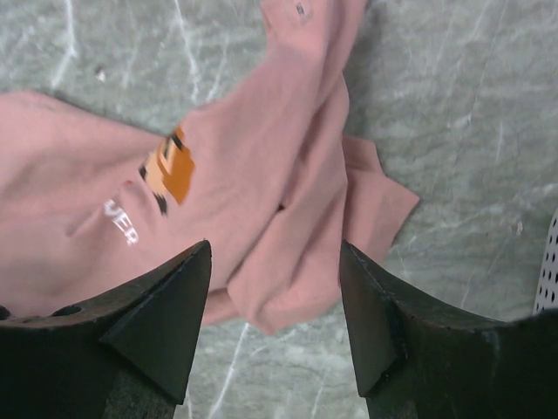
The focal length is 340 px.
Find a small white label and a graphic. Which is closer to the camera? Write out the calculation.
Small white label: pixel (120, 220), depth ≈ 27.7 cm
Graphic: pixel (167, 169), depth ≈ 22.5 cm
Comparison: 22.5 < 27.7
Closer: graphic
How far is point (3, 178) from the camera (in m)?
0.307
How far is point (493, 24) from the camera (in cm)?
23.5
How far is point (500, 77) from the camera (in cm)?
23.5
